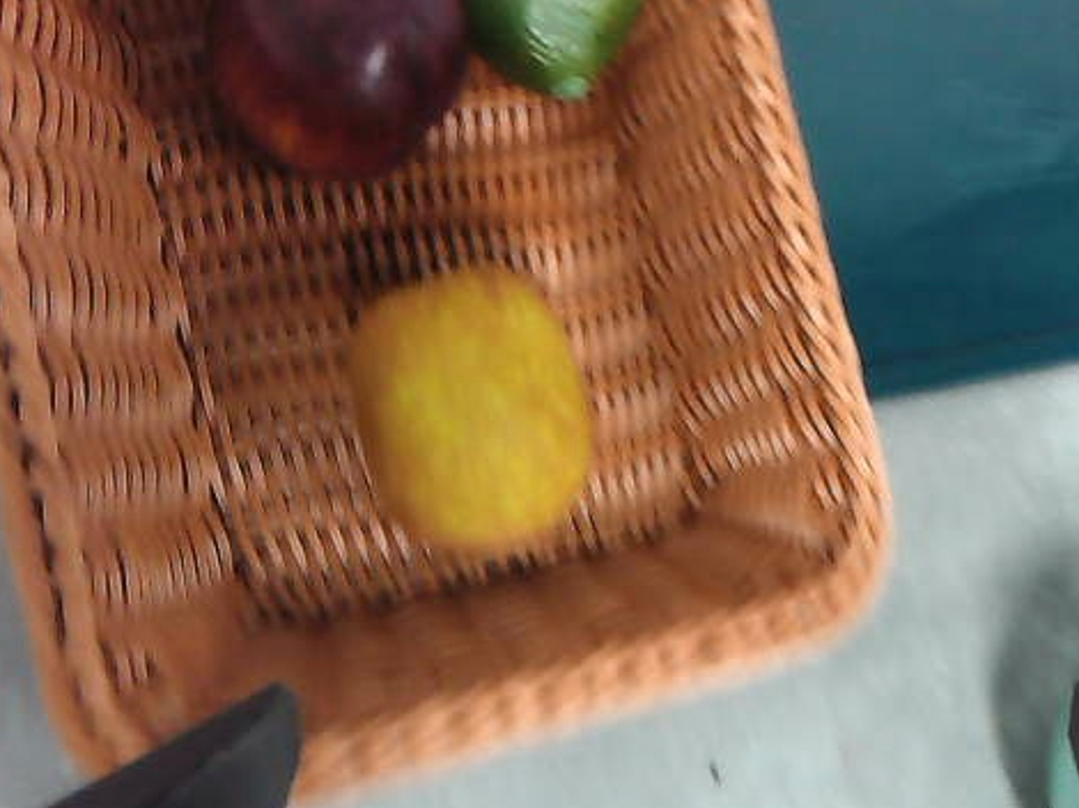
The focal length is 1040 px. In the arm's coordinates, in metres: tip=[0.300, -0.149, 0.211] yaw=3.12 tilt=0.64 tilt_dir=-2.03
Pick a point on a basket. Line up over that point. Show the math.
Basket: pixel (742, 366)
Spot straight below the gripper: (537, 698)
Gap right in the image ≈ 0.058 m
Gap up in the image ≈ 0.088 m
Image right, in the arm's axes = (cos(yaw), sin(yaw)) = (cos(3.12), sin(3.12)) = (-1.000, 0.022)
Image up, in the arm's axes = (-sin(yaw), cos(yaw)) = (-0.022, -1.000)
Move = gap right × image right + gap up × image up = 0.058 × (-1.000, 0.022) + 0.088 × (-0.022, -1.000) = (-0.060, -0.087) m
Target = tip + move = (0.300, -0.149) + (-0.060, -0.087) = (0.240, -0.236) m
Length of the move = √((-0.060)² + (-0.087)²) = 0.106 m
Lined up to begin with (within 0.02 m)? 0.106 ≥ 0.02, so no
